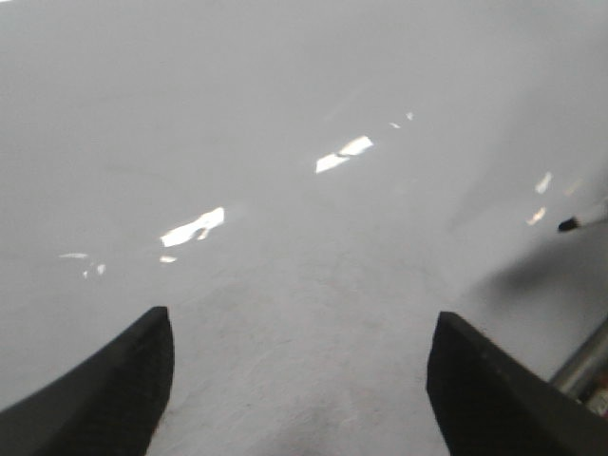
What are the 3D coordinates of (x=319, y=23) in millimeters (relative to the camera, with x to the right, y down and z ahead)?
(7, -82, 209)

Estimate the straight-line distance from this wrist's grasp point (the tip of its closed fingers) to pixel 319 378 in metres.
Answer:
0.094

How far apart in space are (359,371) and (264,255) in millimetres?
71

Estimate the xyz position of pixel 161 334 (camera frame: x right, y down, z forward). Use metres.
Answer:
(-0.030, 0.027, 0.099)

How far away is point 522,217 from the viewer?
0.882 feet

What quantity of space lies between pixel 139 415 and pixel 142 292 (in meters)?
0.084

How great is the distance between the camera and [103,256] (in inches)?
6.42

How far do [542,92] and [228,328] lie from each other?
23.0cm

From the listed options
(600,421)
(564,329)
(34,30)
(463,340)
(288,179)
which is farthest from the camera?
(564,329)

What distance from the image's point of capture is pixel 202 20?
0.602 feet

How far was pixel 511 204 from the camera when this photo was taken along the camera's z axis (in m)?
0.265

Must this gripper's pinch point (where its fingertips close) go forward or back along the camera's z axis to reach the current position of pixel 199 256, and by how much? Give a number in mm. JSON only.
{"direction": "forward", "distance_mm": 62}

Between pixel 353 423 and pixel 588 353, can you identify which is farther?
pixel 588 353

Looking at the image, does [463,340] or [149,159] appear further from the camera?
[149,159]

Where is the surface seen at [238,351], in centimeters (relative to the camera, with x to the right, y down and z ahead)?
(-2.6, 5.6, 18.5)

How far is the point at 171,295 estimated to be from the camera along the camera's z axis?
173 millimetres

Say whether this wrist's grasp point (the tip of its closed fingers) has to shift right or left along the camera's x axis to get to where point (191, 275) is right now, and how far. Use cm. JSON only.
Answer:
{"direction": "left", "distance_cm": 4.2}

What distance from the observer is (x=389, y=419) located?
0.217m

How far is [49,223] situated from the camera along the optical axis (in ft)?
0.512

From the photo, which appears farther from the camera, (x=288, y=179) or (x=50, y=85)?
(x=288, y=179)

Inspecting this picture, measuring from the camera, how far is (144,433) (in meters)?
0.094

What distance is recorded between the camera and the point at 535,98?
279 millimetres

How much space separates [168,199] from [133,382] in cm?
9.6

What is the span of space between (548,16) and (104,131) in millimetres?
267

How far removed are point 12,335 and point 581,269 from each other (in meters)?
0.302

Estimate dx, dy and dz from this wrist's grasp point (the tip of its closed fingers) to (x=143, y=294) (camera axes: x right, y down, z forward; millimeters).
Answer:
(-57, -2, 53)

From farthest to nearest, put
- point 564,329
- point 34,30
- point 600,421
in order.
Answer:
point 564,329 → point 34,30 → point 600,421
